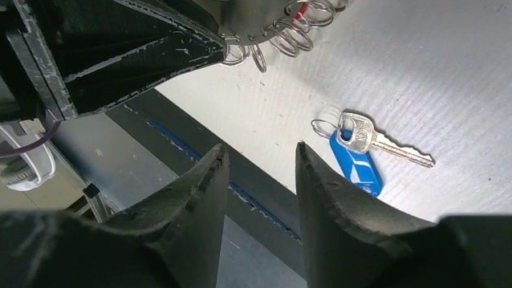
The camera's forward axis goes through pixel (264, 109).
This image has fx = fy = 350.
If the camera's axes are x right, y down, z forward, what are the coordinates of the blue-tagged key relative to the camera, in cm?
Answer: [5.5, 3.3, 20.5]
